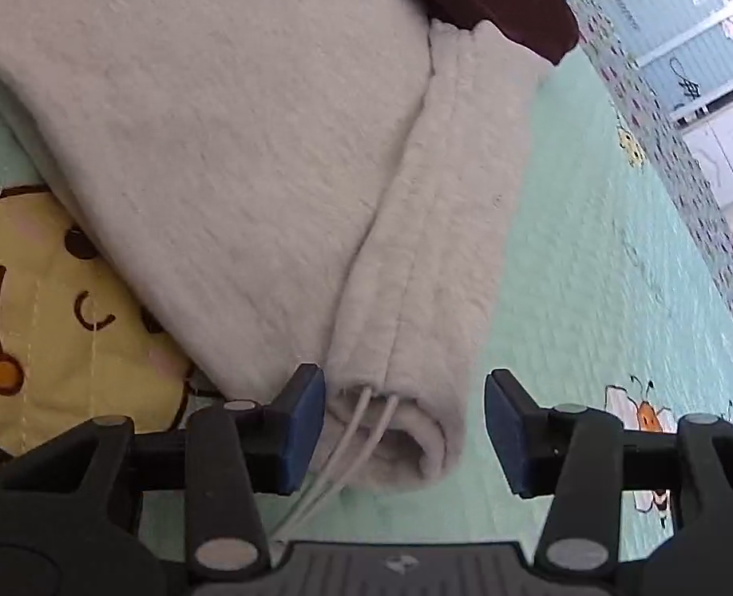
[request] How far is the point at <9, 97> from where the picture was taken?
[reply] 4.9 in
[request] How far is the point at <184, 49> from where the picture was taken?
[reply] 7.1 in
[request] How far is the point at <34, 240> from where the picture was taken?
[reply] 4.9 in
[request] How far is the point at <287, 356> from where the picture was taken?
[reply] 6.6 in
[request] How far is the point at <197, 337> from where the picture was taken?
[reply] 5.7 in
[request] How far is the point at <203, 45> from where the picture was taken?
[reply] 7.4 in
